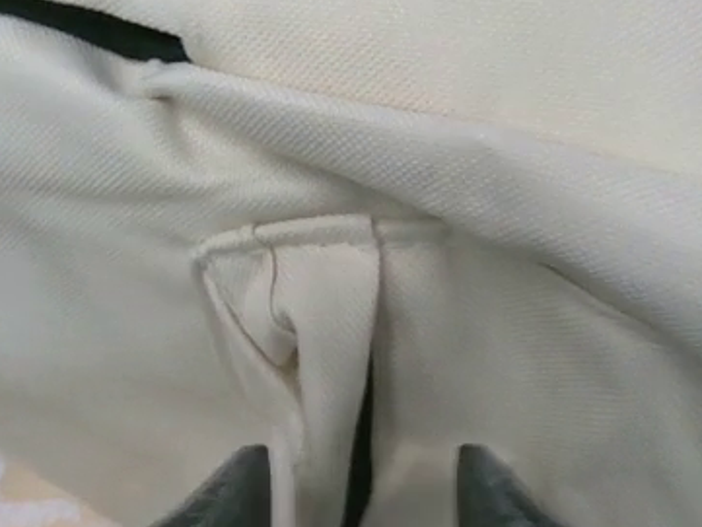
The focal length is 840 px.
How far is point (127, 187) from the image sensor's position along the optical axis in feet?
0.47

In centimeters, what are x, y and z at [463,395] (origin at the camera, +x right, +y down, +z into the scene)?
(2.0, 2.3, 14.6)

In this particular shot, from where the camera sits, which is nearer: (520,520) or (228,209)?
(520,520)

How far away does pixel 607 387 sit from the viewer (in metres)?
0.13

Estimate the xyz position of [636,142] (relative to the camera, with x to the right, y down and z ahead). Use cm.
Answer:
(4.1, -1.7, 12.1)

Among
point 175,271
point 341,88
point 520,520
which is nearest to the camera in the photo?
point 520,520

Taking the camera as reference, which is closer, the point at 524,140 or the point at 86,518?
the point at 524,140

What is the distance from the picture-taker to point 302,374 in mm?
148

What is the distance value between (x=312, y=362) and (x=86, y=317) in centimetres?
5.0

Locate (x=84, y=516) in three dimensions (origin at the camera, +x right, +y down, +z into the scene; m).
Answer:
(-0.127, 0.121, 0.396)

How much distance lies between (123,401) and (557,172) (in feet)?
0.35

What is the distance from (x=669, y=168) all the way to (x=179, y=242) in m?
0.08

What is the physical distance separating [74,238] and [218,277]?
0.03 metres

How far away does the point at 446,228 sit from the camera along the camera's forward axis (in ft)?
0.43

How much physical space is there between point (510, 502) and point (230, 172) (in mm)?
68

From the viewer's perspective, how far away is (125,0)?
138mm

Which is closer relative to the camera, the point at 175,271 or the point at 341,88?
the point at 341,88

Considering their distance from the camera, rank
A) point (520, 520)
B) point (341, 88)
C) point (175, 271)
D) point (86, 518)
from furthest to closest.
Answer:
point (86, 518), point (175, 271), point (341, 88), point (520, 520)

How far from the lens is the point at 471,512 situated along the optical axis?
0.13 m

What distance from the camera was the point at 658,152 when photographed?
121 mm

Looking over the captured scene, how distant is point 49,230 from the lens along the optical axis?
0.514 feet

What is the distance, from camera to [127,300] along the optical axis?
16.0cm

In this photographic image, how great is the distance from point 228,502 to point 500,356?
0.165 ft
